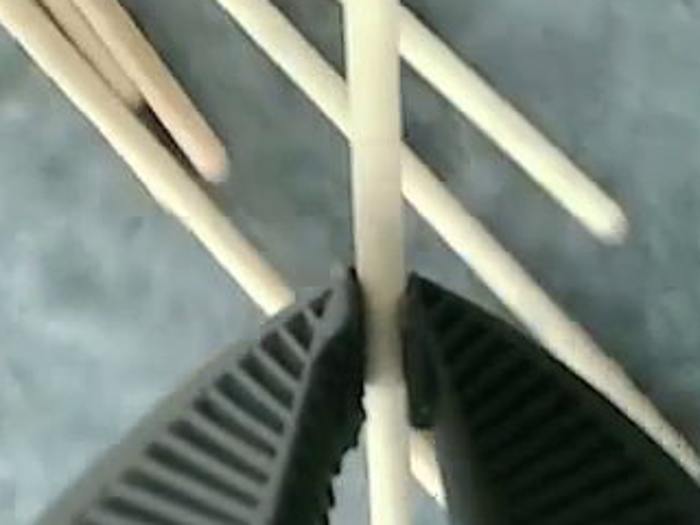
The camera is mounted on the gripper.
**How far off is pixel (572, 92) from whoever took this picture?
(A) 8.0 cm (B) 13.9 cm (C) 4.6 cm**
B

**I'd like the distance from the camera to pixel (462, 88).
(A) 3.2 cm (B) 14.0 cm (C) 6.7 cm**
B

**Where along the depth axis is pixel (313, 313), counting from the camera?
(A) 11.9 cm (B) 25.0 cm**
A

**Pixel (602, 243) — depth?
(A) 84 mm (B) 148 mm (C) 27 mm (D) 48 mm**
B

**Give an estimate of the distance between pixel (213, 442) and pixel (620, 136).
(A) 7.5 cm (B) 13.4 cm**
A

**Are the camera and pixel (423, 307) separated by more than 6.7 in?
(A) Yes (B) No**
B

